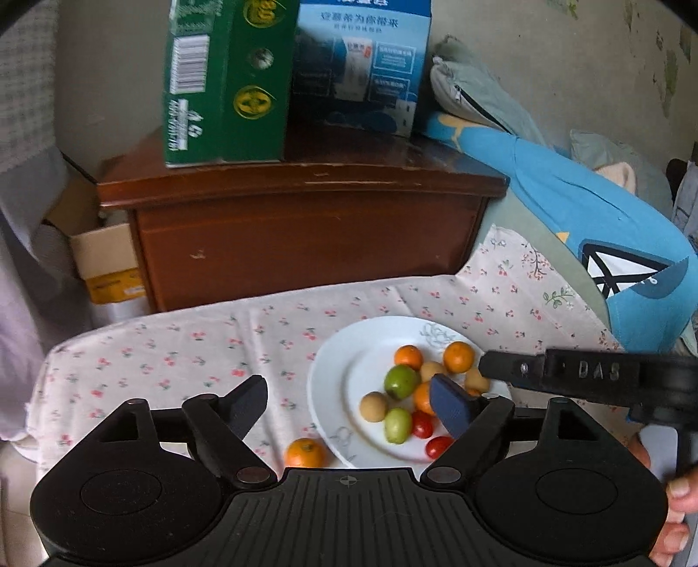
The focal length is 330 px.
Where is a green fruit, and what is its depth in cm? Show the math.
Location: (401, 380)
Edge pixels: (388, 372), (413, 391)
Span in pixels = sqrt((413 - 388)^2 + (391 - 372)^2) = 31 px
Real span: about 2.9 cm
Depth = focal length * real span / span in pixels = 330 * 2.9 / 31 = 30.9 cm
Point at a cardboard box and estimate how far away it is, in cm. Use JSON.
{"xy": [229, 62], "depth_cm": 20.5}
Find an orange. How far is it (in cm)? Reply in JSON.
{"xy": [304, 453], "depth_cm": 22.4}
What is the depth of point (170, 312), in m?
0.336
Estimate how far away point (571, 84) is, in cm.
71.4
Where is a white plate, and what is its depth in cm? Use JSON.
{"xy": [350, 367], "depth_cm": 31.7}
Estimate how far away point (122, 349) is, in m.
0.288
